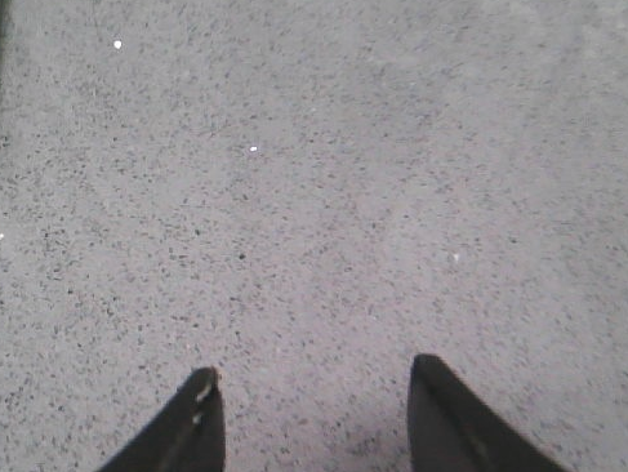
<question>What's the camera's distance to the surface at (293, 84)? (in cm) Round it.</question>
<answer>The surface at (293, 84) appears at a camera distance of 39 centimetres.</answer>
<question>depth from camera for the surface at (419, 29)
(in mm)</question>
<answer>In camera coordinates, the surface at (419, 29) has a depth of 434 millimetres.</answer>
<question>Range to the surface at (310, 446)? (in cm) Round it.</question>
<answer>From where the picture was taken, the surface at (310, 446) is about 28 centimetres away.</answer>
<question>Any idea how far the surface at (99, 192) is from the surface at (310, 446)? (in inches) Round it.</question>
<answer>The real-world distance between the surface at (99, 192) and the surface at (310, 446) is approximately 7 inches.</answer>
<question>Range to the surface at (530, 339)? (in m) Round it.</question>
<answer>Relative to the camera, the surface at (530, 339) sits at a depth of 0.32 metres.</answer>
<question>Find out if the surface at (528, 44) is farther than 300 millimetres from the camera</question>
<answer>yes</answer>
